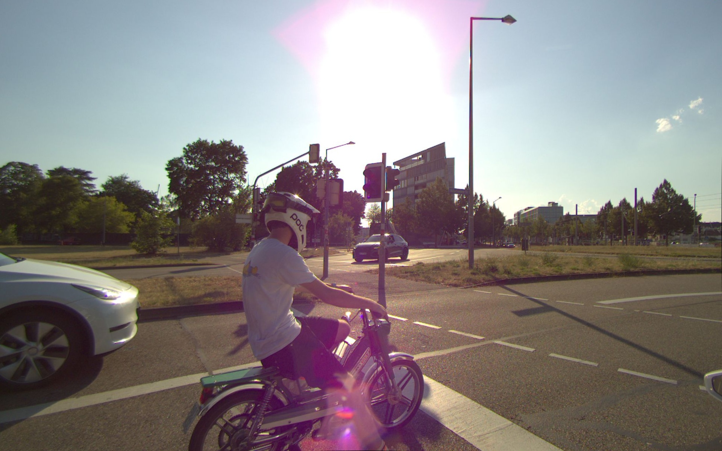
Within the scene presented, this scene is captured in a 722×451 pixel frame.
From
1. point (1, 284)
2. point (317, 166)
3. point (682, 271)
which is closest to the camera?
point (1, 284)

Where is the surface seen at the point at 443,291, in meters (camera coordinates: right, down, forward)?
(1.94, 1.48, 9.01)

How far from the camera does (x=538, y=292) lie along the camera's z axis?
8.85 m

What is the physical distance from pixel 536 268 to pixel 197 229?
26.2 m

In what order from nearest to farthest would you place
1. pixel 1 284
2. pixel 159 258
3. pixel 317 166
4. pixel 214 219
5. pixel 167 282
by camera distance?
pixel 1 284 < pixel 167 282 < pixel 159 258 < pixel 214 219 < pixel 317 166

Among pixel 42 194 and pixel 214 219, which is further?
pixel 42 194

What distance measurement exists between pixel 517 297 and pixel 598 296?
2.04 meters

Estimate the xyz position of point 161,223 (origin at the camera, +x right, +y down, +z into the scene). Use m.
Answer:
(-14.86, -0.34, 27.20)

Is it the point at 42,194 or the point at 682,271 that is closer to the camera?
the point at 682,271

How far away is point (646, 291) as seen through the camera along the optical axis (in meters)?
9.17

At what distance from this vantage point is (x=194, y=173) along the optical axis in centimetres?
7072

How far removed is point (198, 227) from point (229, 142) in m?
46.5

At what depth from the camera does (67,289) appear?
3.52 m

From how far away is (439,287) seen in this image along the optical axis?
980 cm

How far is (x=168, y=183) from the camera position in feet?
226

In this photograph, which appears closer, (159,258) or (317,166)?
(159,258)

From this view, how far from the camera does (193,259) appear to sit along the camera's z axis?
2083 centimetres

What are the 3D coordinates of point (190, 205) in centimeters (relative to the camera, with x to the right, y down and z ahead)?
(-3376, -423, 7215)

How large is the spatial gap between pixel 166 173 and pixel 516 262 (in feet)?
227

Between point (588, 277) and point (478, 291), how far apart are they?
536 cm

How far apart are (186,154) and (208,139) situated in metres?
5.17

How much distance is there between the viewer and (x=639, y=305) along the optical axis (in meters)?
7.52

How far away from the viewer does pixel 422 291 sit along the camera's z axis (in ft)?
28.9
